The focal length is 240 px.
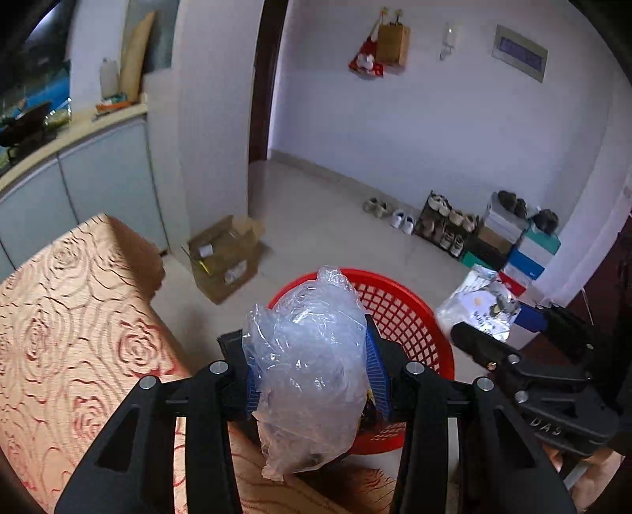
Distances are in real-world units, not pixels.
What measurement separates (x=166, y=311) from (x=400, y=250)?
4.349 feet

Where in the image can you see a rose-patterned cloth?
(71, 316)

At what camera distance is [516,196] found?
1193 millimetres

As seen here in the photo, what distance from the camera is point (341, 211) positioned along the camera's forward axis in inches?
65.67

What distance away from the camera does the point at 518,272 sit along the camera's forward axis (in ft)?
4.107

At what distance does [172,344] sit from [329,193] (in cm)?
176.4

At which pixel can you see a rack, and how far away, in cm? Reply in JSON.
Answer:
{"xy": [446, 225], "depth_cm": 143.9}

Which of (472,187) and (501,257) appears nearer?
(501,257)

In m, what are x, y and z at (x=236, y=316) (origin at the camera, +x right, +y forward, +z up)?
(-0.331, 0.959, -0.221)

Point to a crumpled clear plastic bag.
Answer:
(308, 316)

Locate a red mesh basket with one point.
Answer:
(399,312)

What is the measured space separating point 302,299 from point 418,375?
0.068 meters

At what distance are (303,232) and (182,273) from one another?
72.0cm

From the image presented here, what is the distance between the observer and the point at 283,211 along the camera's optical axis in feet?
5.120

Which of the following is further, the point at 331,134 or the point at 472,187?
the point at 331,134

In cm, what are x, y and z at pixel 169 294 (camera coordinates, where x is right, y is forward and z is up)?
(-66.7, 96.0, -14.4)

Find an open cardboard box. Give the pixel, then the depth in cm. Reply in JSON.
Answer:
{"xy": [225, 252], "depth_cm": 90.9}

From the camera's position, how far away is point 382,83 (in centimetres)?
132.5

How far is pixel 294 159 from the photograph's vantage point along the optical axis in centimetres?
210.5

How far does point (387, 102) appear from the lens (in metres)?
1.397

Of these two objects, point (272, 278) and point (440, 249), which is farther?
point (440, 249)

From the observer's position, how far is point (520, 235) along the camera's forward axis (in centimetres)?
116.0
